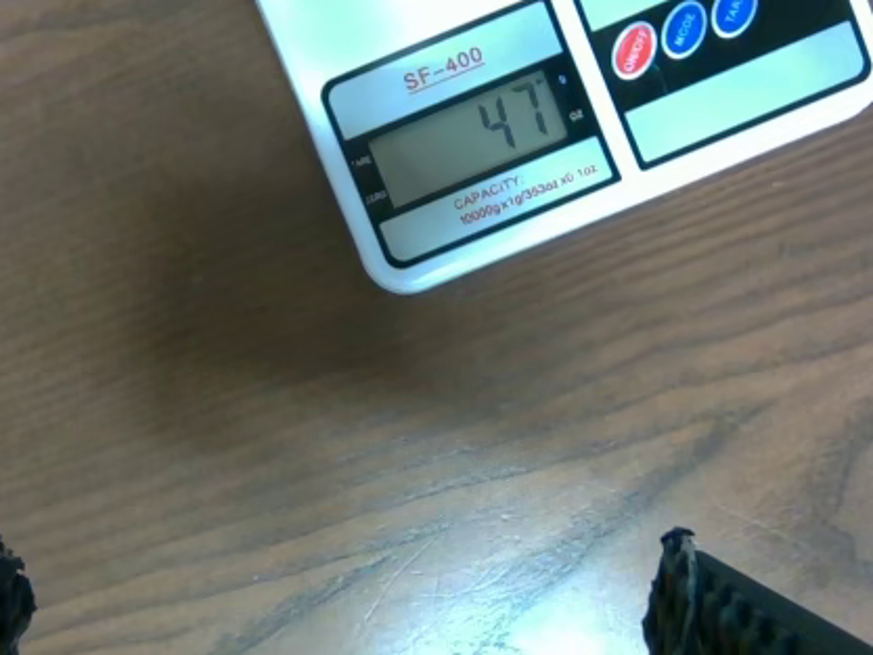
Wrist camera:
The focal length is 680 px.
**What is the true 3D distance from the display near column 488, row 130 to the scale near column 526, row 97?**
I get 1.4 centimetres.

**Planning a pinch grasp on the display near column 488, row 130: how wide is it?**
2.1 centimetres

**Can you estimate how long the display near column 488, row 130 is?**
5.1 centimetres, roughly.

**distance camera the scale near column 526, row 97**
Roughly 18.4 centimetres.

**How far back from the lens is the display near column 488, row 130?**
Roughly 18.4 centimetres from the viewpoint.

